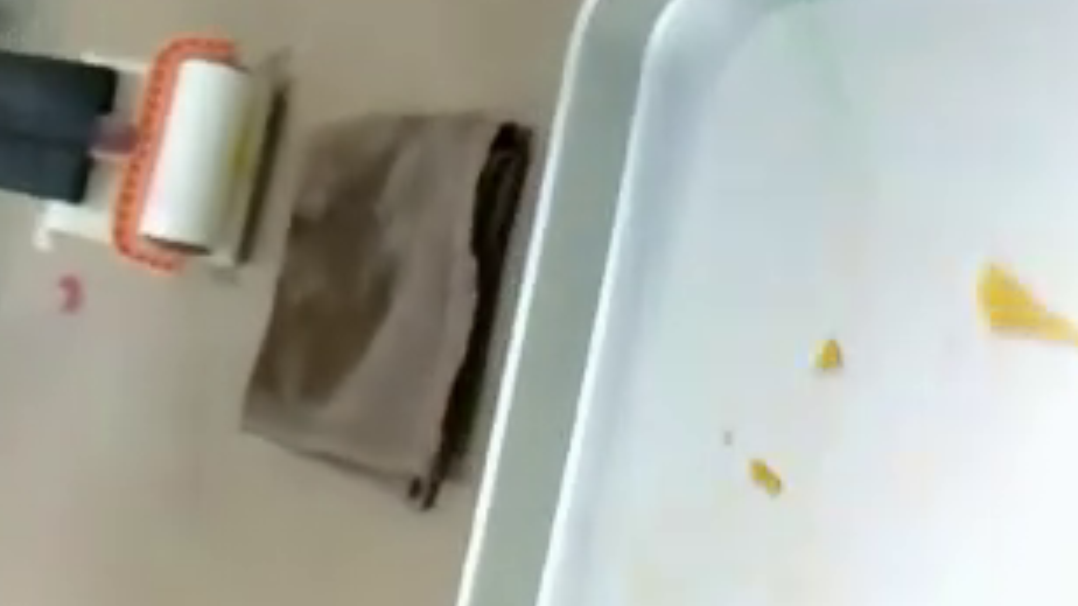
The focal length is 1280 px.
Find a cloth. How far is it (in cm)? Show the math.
Pixel: (379, 327)
Edges: (345, 463), (428, 116)
Size in the image = √((428 - 345)² + (463 - 116)²) = 357 px
Actual size ≈ 16.3 cm
Distance = focal length · actual size / size in the image = 1280 · 16.3 / 357 = 58.4 cm
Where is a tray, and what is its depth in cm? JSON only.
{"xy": [1072, 54], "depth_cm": 33.5}
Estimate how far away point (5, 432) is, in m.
1.015
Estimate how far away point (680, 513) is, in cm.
42.5
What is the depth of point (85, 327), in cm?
91.1
